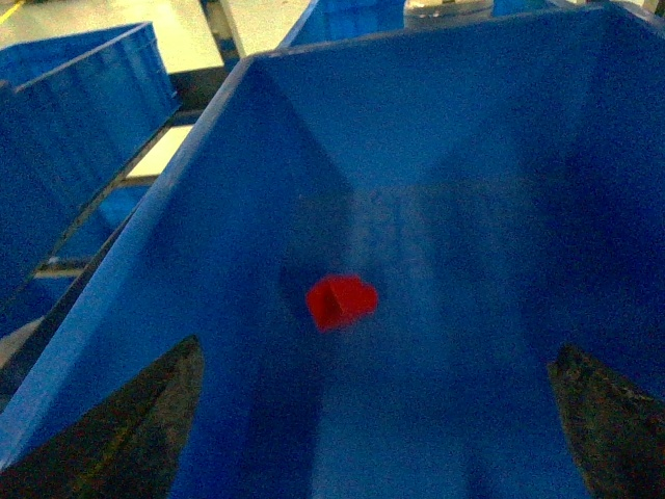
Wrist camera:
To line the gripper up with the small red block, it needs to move 0.4 in left.
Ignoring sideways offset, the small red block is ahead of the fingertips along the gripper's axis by 8.7 in.
